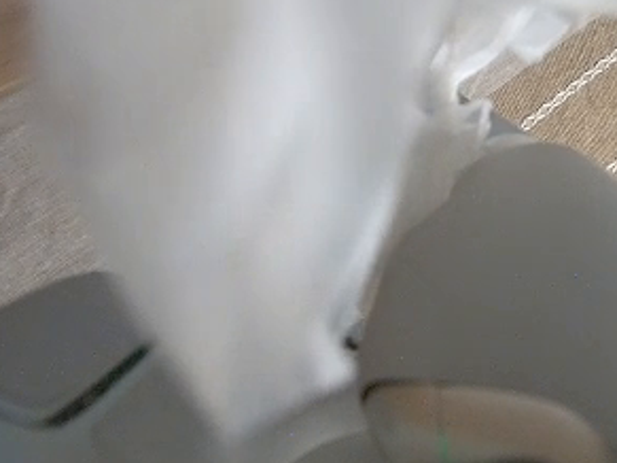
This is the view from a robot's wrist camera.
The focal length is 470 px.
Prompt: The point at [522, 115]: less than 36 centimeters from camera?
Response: no

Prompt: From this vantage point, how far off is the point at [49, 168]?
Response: 46.1 centimeters

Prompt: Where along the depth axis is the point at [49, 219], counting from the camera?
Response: 45.3 centimeters

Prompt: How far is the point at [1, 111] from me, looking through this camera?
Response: 46.4 centimeters

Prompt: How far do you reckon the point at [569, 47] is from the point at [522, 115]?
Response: 12.2 centimeters

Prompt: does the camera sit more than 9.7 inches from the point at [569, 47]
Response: yes

